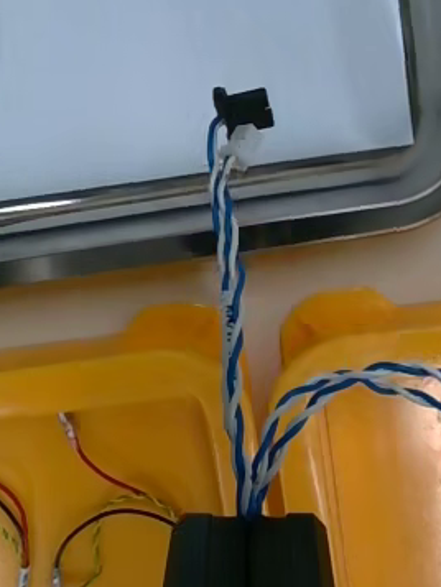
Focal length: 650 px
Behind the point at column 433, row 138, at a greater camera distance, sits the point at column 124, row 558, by 8.1 cm.
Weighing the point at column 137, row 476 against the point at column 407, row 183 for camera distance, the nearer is the point at column 407, row 183.
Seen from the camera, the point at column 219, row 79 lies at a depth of 23.4 cm.
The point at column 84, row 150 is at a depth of 24.6 cm.
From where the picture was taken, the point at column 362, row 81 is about 23.1 cm away.
